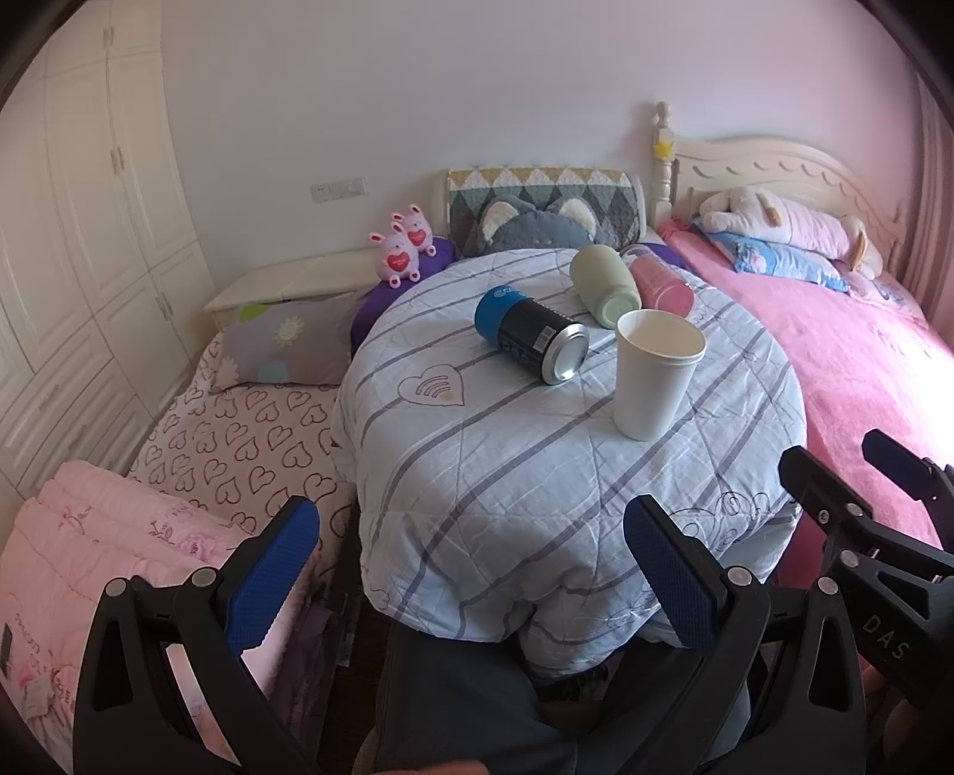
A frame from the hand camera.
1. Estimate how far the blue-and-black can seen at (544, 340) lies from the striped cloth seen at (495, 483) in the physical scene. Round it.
The distance is about 13 cm.
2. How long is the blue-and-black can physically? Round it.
Roughly 12 cm.
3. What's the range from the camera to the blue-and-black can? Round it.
About 32 cm from the camera.
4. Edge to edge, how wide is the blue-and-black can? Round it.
Looks like 6 cm.
